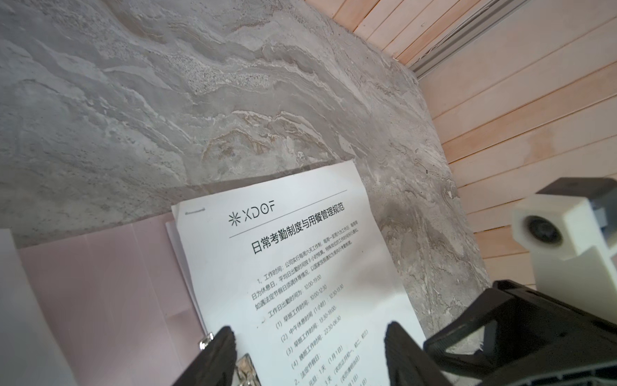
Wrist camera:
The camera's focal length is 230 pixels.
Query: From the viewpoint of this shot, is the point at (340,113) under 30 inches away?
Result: yes
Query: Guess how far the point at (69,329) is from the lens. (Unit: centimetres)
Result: around 10.8 centimetres
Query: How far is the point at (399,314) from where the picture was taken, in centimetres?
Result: around 26.4 centimetres
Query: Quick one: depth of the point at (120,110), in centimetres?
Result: around 15.4 centimetres
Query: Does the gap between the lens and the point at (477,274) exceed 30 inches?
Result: no
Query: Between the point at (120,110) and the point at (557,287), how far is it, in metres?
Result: around 0.323 metres
